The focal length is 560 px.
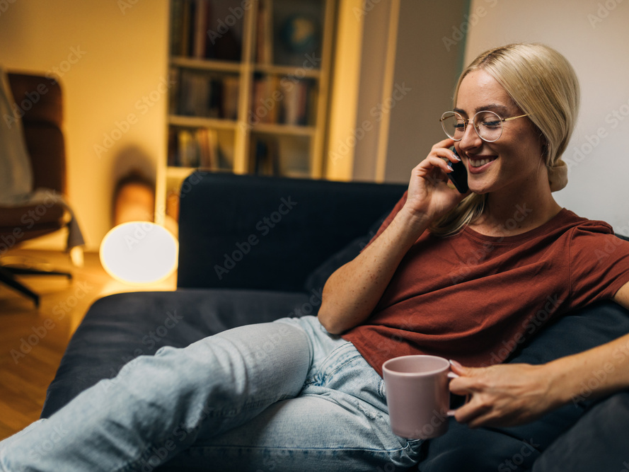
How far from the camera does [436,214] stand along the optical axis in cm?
105

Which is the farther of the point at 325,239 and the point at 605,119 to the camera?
the point at 325,239

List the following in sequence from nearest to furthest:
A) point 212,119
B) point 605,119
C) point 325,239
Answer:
point 605,119 → point 325,239 → point 212,119

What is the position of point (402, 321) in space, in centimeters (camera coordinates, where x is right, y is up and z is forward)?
(16, -15, 101)

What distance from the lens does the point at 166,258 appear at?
2.79 m

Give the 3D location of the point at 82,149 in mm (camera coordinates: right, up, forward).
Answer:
(-1450, 540, 3535)

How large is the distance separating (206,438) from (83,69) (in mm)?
3168

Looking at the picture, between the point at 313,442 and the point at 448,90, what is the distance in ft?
6.50

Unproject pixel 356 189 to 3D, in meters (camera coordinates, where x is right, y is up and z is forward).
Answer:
(0.13, 0.15, 1.82)

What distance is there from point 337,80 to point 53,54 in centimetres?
171

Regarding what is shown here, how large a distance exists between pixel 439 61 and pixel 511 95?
5.46 feet

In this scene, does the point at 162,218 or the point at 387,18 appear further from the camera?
the point at 162,218

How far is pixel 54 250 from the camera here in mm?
3496

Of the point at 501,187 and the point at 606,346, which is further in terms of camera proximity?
the point at 501,187

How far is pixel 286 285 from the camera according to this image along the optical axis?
181 cm

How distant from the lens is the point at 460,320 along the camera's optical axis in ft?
3.18

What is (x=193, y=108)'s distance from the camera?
3.40m

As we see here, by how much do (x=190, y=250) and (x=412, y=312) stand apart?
0.94 m

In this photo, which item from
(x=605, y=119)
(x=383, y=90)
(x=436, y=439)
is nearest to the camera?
(x=436, y=439)

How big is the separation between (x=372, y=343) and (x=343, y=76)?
2534 mm

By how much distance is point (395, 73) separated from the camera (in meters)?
2.49

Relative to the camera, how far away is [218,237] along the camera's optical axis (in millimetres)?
1773

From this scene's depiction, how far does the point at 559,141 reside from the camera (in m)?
1.00
